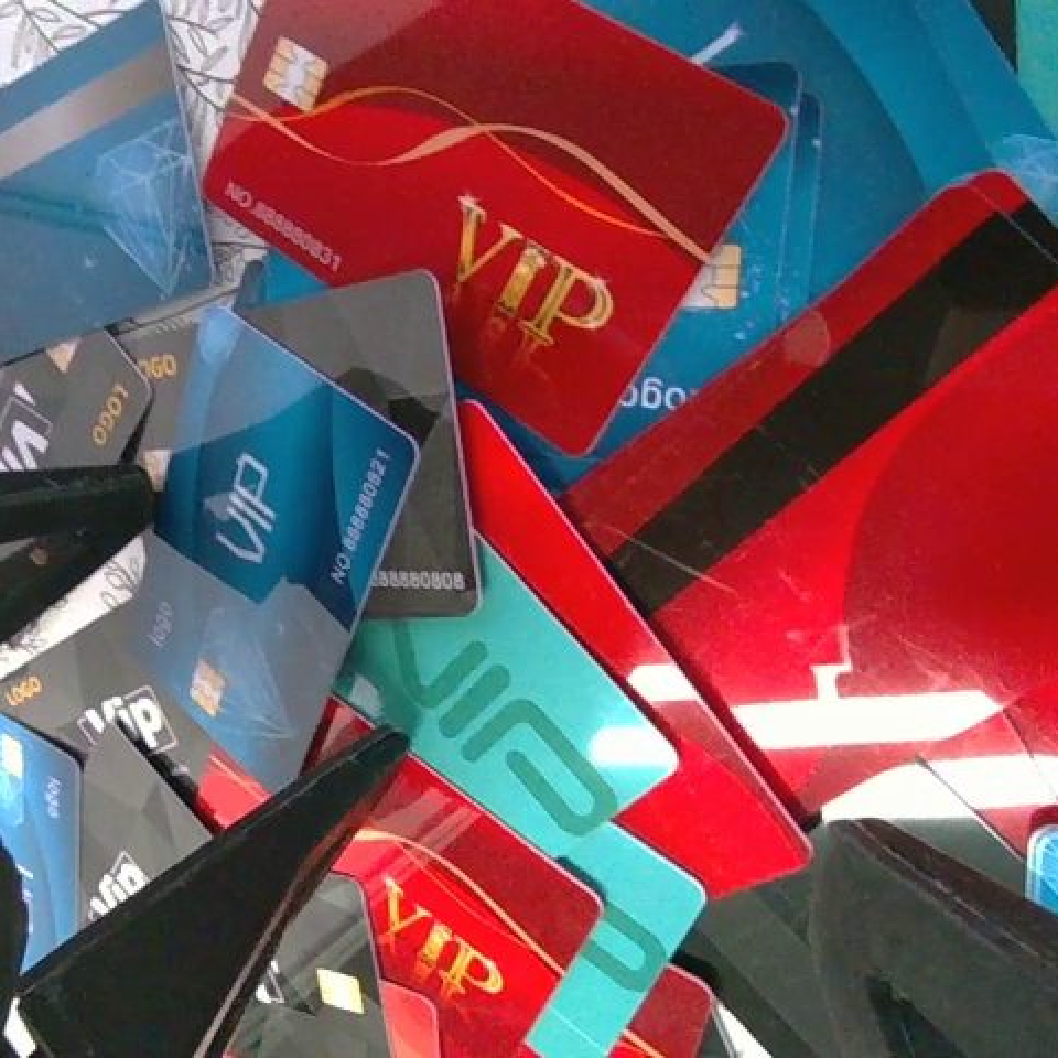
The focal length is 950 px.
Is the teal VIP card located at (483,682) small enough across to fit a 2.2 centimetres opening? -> nope
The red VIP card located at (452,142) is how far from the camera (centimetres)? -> 14.3 centimetres
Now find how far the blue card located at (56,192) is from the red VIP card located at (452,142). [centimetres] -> 9.5 centimetres
